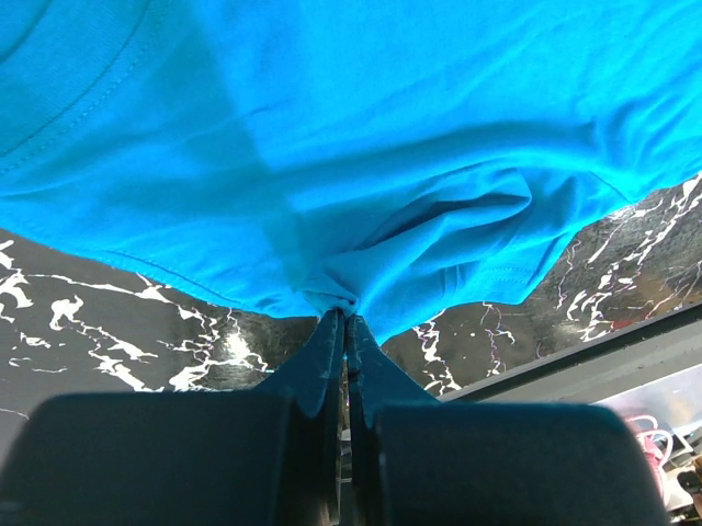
Taking the point at (x=471, y=421) as the reference, how far behind it is the point at (x=429, y=389) in depth?
30.2 centimeters
Calculate the distance from the point at (x=429, y=389) to the point at (x=331, y=20).
27.8 centimeters
does the point at (x=331, y=20) sit further than 17 centimeters away from the lens
Yes or no?
no
Need the farther of the point at (x=509, y=241) and the point at (x=363, y=35) from the camera.
the point at (x=509, y=241)
What's the z-distance of the point at (x=414, y=56) from the camera?
13.7 centimeters
Can you tell how far the point at (x=109, y=187) is from the camera?
14.0 centimeters
